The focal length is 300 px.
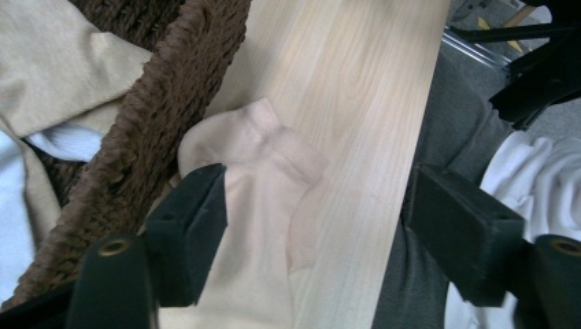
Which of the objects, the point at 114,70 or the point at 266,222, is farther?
the point at 266,222

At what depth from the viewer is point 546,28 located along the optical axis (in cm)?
104.3

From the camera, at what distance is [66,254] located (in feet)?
0.265

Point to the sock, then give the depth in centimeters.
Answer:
(252,206), 20.5 centimeters

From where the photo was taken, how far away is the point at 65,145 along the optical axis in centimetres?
16.8

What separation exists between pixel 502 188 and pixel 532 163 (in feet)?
0.164

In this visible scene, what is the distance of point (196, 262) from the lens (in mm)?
74

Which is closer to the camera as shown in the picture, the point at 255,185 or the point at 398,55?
the point at 255,185

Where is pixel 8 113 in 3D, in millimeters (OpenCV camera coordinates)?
(-151, -28, 158)

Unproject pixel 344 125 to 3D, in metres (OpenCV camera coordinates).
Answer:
(0.044, -0.032, 0.240)

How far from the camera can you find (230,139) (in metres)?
0.209

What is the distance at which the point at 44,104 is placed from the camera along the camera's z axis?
0.527ft

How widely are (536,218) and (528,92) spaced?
0.261 metres

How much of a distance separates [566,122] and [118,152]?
5.649 ft

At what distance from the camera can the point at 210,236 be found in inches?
3.33

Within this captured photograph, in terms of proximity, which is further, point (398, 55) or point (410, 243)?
point (410, 243)

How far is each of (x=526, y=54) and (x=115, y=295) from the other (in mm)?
1612

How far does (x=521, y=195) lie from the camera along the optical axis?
304 millimetres
